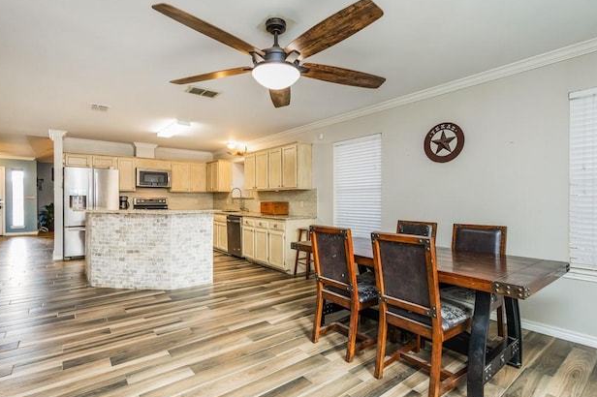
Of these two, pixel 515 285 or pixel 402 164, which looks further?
pixel 402 164

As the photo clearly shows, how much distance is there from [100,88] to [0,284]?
3.10 m

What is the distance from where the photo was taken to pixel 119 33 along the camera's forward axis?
7.78ft

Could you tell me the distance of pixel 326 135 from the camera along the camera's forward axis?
507 cm

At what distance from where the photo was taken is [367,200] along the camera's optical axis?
14.7 feet

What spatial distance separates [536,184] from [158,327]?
380 cm

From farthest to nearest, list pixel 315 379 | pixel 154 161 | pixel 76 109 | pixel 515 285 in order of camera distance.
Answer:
pixel 154 161 > pixel 76 109 > pixel 315 379 > pixel 515 285

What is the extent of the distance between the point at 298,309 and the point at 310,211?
2.23 meters

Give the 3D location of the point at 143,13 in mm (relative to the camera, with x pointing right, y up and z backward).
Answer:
(-1072, 1287, -2130)

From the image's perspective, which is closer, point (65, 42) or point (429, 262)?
point (429, 262)

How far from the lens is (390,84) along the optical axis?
11.5 ft

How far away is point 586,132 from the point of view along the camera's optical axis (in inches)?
105

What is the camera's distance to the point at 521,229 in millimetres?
3002

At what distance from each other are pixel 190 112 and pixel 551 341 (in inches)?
196

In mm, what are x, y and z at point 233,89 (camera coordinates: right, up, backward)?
(-777, 1295, -3655)

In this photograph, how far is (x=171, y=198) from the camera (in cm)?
765

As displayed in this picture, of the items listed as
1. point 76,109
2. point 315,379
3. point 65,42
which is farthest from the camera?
point 76,109

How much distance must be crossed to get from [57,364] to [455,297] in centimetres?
296

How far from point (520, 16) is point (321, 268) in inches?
94.5

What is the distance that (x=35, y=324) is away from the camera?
2.89 metres

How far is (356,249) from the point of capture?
2.73 meters

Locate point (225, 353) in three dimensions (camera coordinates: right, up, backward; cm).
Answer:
(-58, -123, -242)

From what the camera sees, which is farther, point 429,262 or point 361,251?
point 361,251
